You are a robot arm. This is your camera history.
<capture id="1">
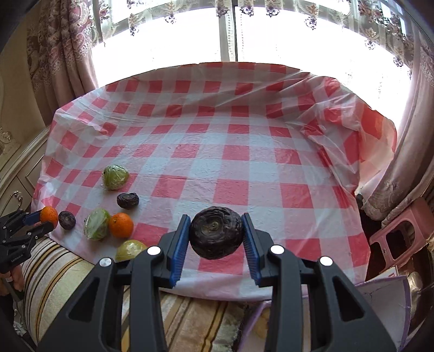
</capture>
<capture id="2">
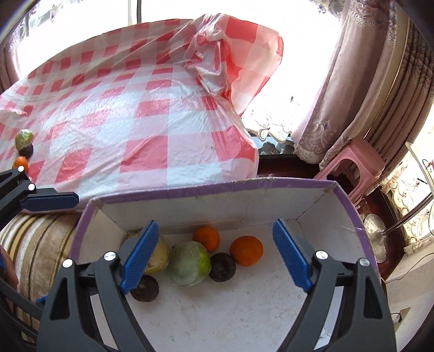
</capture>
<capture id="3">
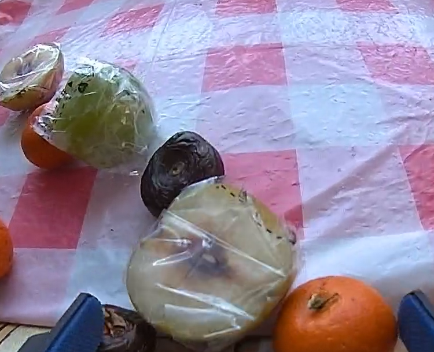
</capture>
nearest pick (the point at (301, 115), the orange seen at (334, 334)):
The orange seen at (334, 334)
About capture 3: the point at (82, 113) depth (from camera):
16.9 cm
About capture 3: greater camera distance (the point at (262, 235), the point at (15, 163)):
The point at (15, 163)
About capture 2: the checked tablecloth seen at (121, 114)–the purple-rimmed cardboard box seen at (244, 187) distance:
23.1 cm
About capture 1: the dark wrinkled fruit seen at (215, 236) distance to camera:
10.0 cm
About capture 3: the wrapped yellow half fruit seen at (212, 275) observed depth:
11.5 cm
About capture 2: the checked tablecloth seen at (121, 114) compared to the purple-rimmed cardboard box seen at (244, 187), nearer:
The purple-rimmed cardboard box
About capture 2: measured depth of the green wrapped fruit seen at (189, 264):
18.0 cm
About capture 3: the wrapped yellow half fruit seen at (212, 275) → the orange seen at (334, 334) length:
4.4 cm
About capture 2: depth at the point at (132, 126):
21.4 cm
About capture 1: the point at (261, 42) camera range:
46.9 cm
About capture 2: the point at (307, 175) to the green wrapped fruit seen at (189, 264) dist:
116.8 cm
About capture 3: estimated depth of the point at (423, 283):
12.8 cm
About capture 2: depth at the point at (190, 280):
17.2 cm
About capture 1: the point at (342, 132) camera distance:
26.1 cm
